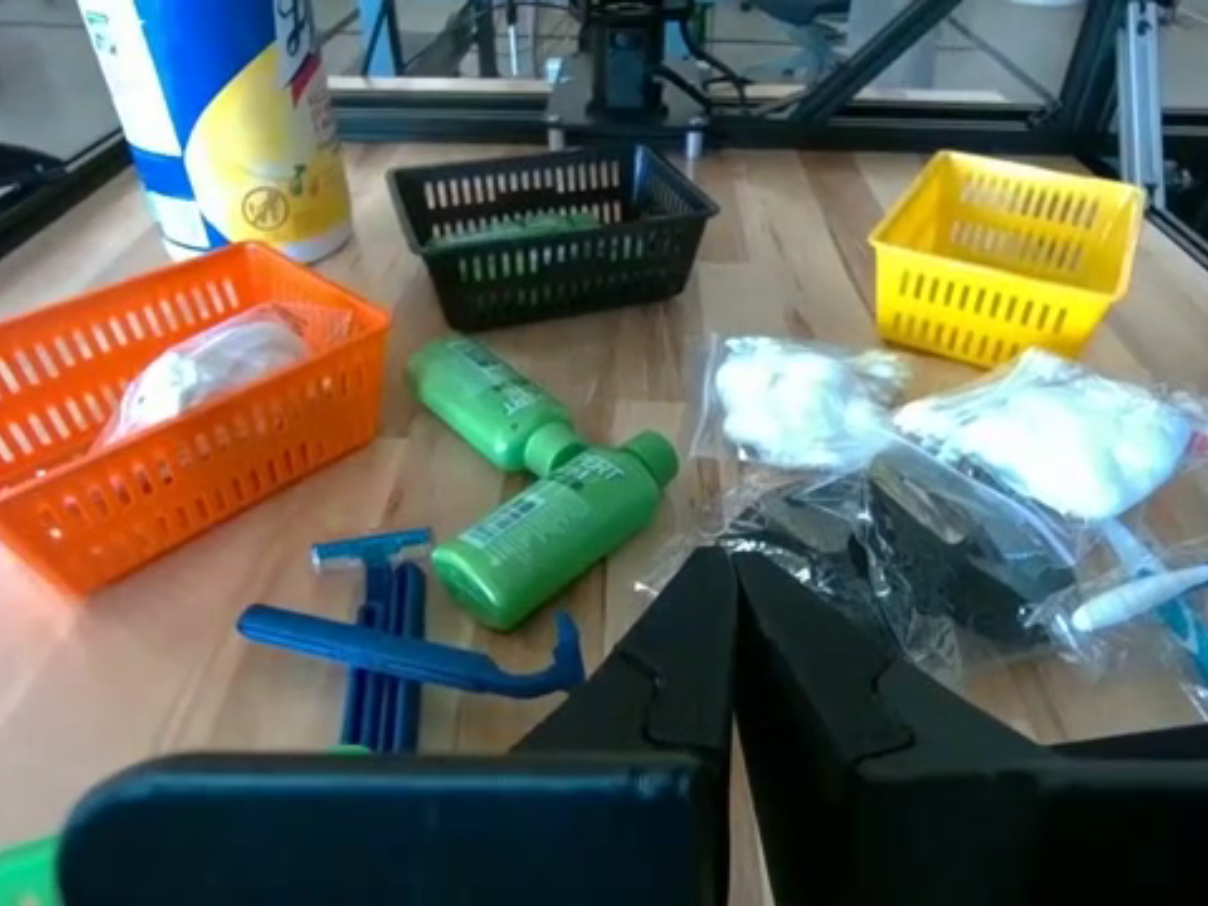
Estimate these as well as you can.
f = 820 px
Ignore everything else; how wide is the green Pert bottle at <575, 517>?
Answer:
About 36 millimetres across.
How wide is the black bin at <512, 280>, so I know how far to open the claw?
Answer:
About 146 millimetres.
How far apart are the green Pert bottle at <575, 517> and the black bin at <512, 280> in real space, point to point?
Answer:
That's roughly 173 millimetres.
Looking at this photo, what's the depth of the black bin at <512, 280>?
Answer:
Somewhere near 411 millimetres.
